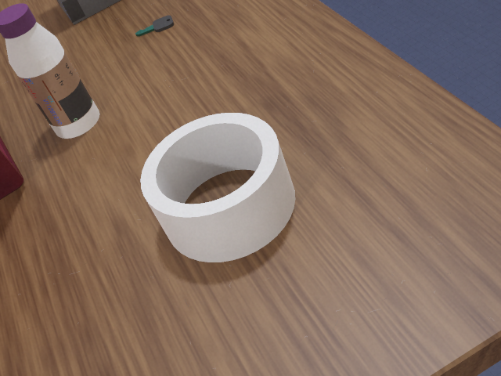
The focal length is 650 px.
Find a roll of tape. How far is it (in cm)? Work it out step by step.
Position in the image: (230, 215)
Endpoints: (153, 211), (286, 165)
Size in the image = sqrt((286 - 153)^2 + (211 - 165)^2) = 141 px
Real size ≈ 9.3 cm
Depth = focal length * real size / size in the image = 650 * 9.3 / 141 = 42.9 cm
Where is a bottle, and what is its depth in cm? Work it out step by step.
Position in the image: (47, 73)
Endpoints: (6, 8), (85, 132)
Size in the image = sqrt((85 - 6)^2 + (132 - 8)^2) = 147 px
Real size ≈ 12.2 cm
Depth = focal length * real size / size in the image = 650 * 12.2 / 147 = 53.9 cm
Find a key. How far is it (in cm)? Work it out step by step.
Position in the image: (157, 26)
Endpoints: (136, 34), (172, 20)
Size in the image = sqrt((172 - 136)^2 + (34 - 20)^2) = 39 px
Real size ≈ 4.0 cm
Depth = focal length * real size / size in the image = 650 * 4.0 / 39 = 66.7 cm
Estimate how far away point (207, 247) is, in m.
0.431
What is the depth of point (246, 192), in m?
0.411
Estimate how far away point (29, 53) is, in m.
0.529
